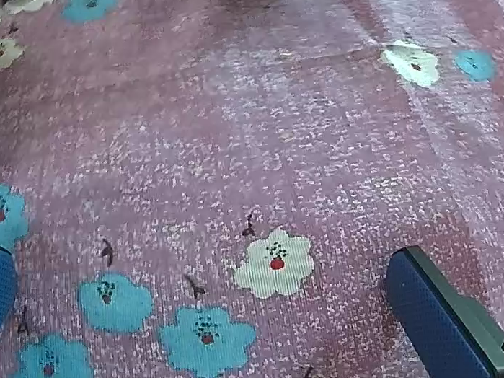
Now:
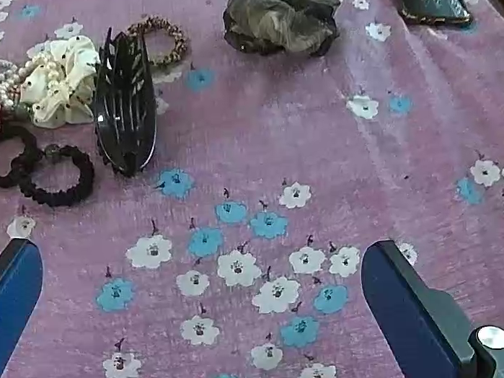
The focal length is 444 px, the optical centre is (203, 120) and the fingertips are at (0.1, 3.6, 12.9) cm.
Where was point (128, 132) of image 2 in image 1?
out of view
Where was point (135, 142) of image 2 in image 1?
out of view
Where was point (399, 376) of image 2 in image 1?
out of view
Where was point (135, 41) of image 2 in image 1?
out of view
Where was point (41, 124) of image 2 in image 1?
out of view
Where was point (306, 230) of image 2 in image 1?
[301, 356]
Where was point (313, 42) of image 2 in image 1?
out of view
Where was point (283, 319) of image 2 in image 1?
out of view
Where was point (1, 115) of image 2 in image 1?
out of view
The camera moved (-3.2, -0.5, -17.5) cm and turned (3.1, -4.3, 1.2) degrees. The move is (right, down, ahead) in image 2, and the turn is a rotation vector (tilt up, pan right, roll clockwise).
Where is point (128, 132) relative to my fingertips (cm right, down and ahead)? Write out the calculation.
Match in image 1: out of view, so can't triangulate
Depth by eye ≈ 29.3 cm
Right of the camera = (x - centre x) × depth / focal length = (128 - 203) × 29.3 / 444 = -4.9 cm
Down from the camera = (y - centre y) × depth / focal length = (132 - 120) × 29.3 / 444 = 0.8 cm
From the fingertips = (right, down, depth) - fingertips = (-4.9, 0.8, 29.3) - (0.1, 3.6, 12.9) = (-5.0, -2.8, 16.4) cm
Between the fingers? no
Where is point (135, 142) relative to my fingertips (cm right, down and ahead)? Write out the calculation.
Match in image 1: out of view, so can't triangulate
Depth by eye ≈ 29.0 cm
Right of the camera = (x - centre x) × depth / focal length = (135 - 203) × 29.0 / 444 = -4.4 cm
Down from the camera = (y - centre y) × depth / focal length = (142 - 120) × 29.0 / 444 = 1.4 cm
From the fingertips = (right, down, depth) - fingertips = (-4.4, 1.4, 29.0) - (0.1, 3.6, 12.9) = (-4.5, -2.2, 16.1) cm
Between the fingers? no
